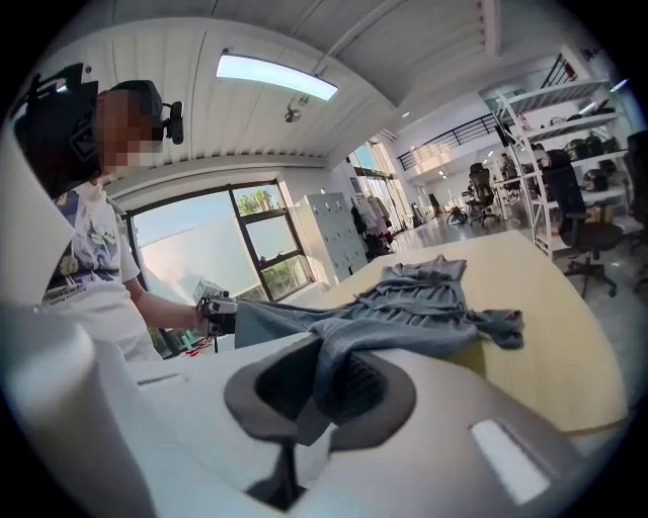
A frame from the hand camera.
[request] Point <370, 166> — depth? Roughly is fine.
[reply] It's roughly 207 in from the lens.
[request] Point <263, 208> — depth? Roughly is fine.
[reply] It's roughly 104 in from the lens.
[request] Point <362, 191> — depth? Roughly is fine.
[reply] It's roughly 160 in from the lens.
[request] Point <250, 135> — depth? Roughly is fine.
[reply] It's roughly 67 in from the lens.
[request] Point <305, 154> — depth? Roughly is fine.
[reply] It's roughly 110 in from the lens.
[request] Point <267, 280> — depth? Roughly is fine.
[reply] It's roughly 100 in from the lens.
